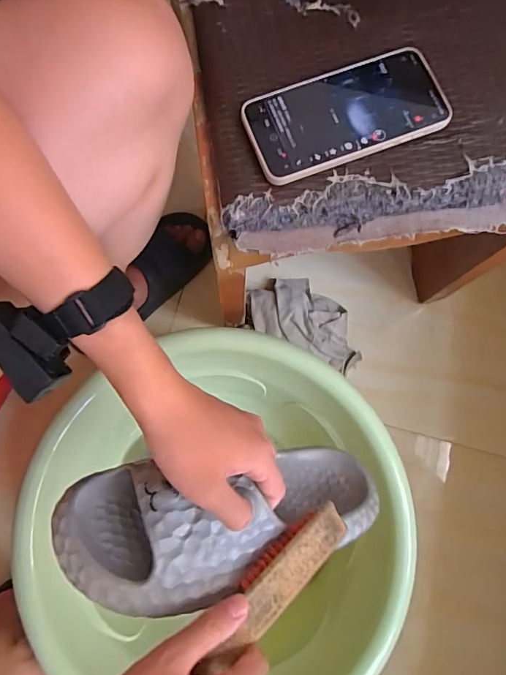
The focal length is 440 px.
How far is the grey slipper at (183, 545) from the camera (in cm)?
38.2
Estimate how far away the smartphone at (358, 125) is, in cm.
37.4
